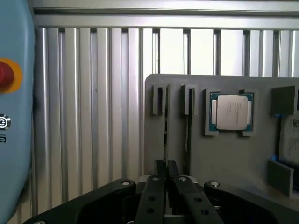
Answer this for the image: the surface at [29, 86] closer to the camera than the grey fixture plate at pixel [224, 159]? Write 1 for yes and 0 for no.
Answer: 1
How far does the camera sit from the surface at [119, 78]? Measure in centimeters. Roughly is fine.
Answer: 24 cm
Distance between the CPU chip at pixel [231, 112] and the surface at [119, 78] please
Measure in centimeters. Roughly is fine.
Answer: 14 cm
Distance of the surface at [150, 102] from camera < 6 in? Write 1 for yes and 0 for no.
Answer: 0
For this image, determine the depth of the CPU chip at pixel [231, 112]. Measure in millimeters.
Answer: 219 mm
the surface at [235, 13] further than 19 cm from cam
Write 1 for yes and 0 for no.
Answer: 1
